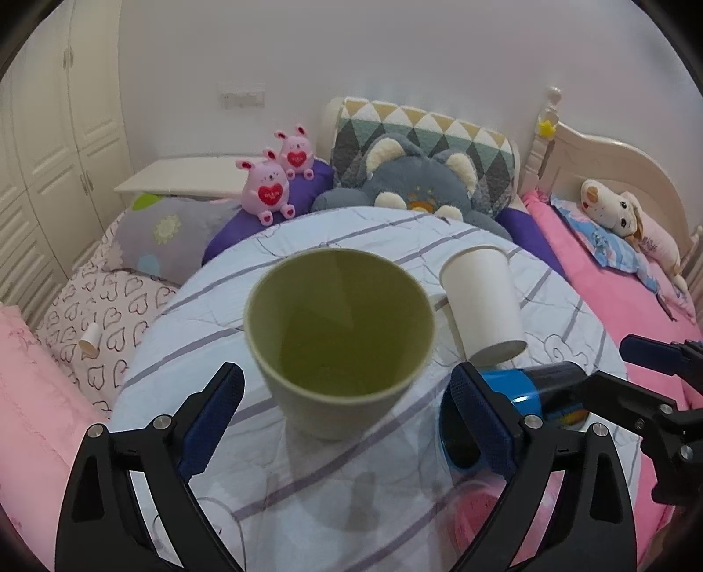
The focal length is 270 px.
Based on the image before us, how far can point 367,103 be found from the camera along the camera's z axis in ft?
2.688

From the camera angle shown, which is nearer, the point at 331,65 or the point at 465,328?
the point at 465,328

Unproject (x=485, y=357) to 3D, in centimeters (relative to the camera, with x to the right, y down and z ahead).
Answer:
(10.9, 5.3, 18.7)

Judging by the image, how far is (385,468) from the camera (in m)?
0.145

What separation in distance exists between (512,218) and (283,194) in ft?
2.318

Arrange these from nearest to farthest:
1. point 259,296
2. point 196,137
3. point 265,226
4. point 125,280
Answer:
1. point 259,296
2. point 265,226
3. point 125,280
4. point 196,137

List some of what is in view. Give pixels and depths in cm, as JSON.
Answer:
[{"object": "round striped table", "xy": [360, 233], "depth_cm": 31.7}, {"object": "pale green cup", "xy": [341, 343], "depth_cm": 16.8}]

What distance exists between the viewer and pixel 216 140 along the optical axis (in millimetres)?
1093

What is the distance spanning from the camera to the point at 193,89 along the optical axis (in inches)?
35.18

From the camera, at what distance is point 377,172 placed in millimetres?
770

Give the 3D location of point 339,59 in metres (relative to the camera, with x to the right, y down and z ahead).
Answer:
(-0.025, -0.885, 0.767)

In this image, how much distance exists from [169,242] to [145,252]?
0.121m

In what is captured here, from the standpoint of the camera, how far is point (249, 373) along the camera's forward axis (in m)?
0.183

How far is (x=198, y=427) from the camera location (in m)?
0.067

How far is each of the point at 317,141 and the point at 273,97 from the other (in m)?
0.343

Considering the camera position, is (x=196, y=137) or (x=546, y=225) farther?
(x=196, y=137)

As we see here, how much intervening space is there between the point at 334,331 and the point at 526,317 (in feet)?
0.724

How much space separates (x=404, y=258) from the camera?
29.5 cm
